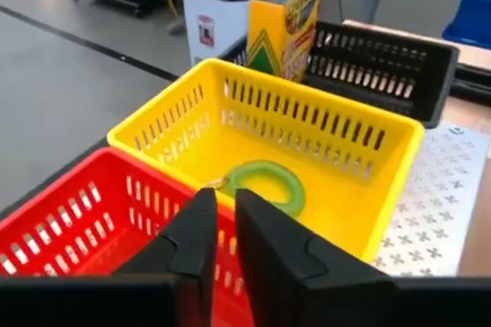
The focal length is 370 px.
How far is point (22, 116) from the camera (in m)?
1.978
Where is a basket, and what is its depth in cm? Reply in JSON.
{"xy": [231, 117], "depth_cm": 28.9}
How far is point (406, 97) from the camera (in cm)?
30.5
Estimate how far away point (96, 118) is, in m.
1.911
